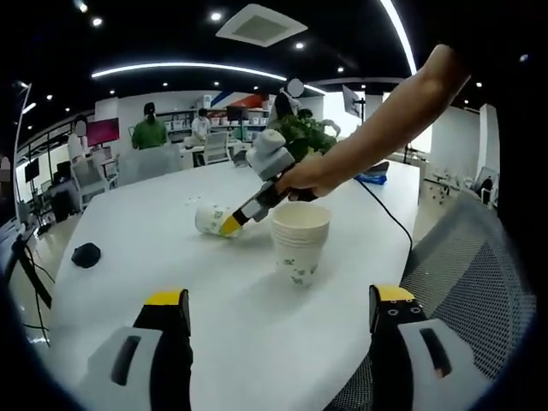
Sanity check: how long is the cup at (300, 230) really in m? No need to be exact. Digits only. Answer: 0.11
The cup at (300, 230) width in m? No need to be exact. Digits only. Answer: 0.06
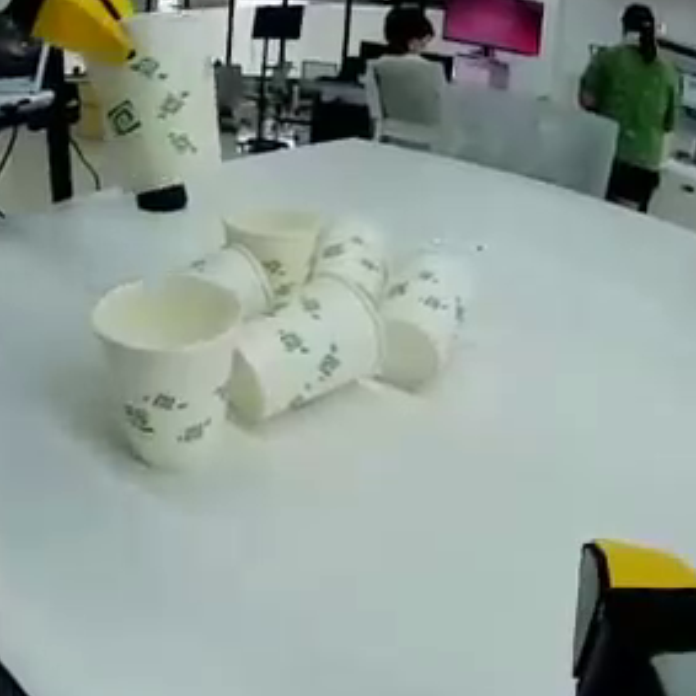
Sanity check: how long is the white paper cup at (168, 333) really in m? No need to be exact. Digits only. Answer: 0.10
